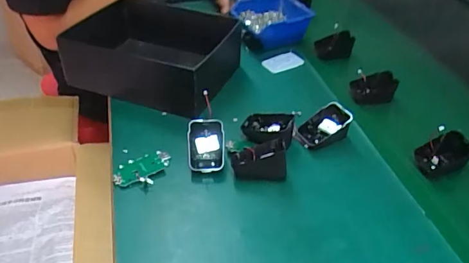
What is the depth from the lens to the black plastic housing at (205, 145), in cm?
52.7
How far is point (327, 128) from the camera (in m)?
0.545
